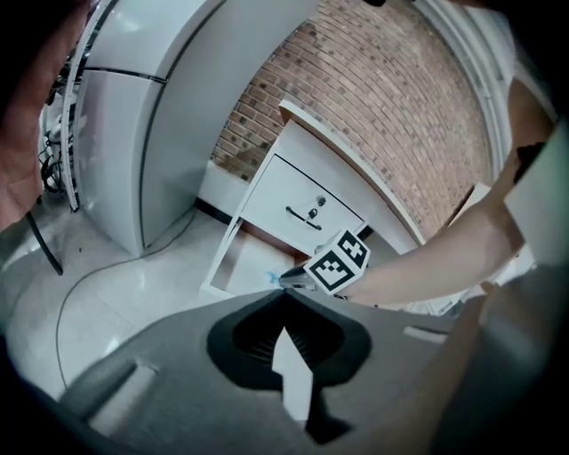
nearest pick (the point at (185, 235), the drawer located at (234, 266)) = the drawer located at (234, 266)
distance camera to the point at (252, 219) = 14.6 inches
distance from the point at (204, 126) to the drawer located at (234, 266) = 23.9 inches
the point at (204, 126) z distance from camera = 18.2 inches
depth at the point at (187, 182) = 24.1 inches
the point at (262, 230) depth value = 20.6 inches
